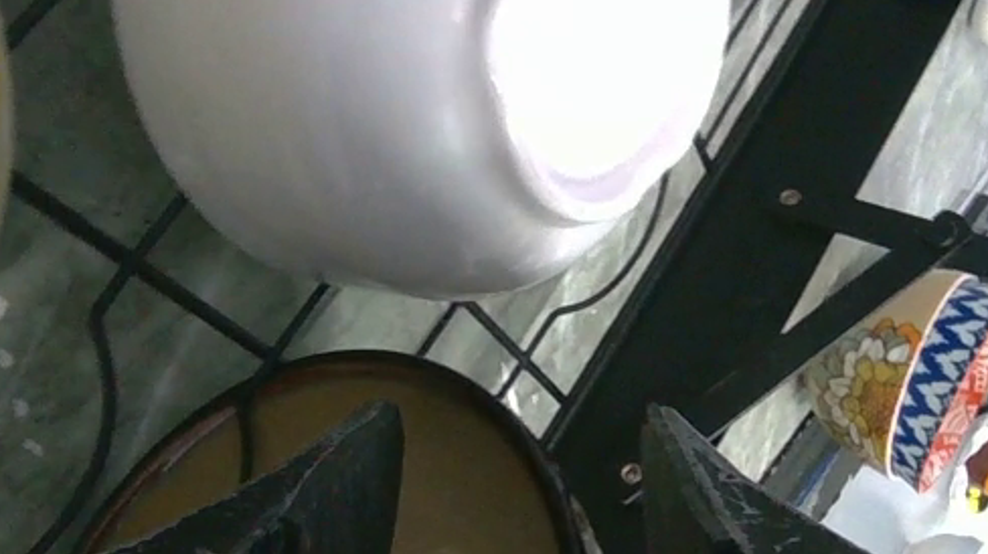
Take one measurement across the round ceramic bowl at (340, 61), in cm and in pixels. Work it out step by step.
True size ≈ 9.8 cm
Endpoints: (124, 61), (721, 61)
Size in pixels = 721 − 124 = 597 px
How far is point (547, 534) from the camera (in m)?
0.142
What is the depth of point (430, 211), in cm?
12.9
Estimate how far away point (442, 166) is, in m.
0.123
